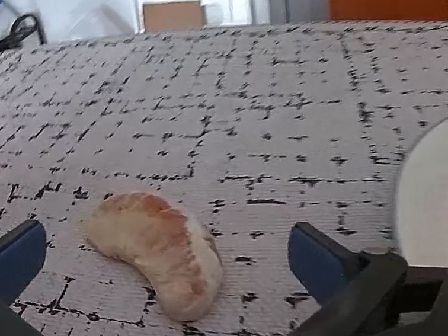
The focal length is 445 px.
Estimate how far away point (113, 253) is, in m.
0.213
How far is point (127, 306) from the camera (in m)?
0.188
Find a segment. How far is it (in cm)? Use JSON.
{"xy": [159, 251], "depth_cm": 19.7}
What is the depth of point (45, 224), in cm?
24.7
